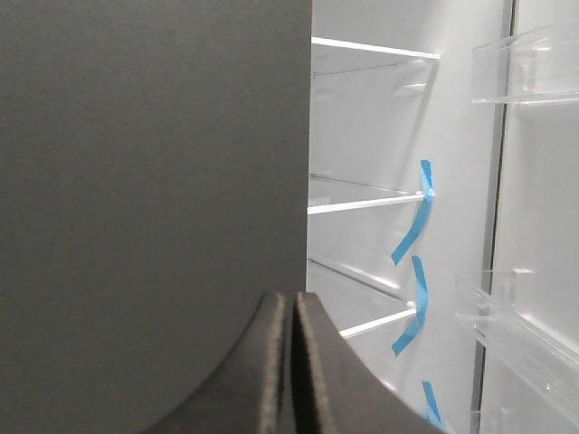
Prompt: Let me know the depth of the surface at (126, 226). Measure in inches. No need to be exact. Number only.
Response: 12

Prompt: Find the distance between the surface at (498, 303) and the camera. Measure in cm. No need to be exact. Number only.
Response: 53

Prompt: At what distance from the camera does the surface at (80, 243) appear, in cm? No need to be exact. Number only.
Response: 28

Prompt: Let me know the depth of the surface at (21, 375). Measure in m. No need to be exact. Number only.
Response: 0.28

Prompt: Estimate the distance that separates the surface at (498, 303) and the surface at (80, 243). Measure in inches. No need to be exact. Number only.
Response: 18

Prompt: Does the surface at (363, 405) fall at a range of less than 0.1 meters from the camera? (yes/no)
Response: yes

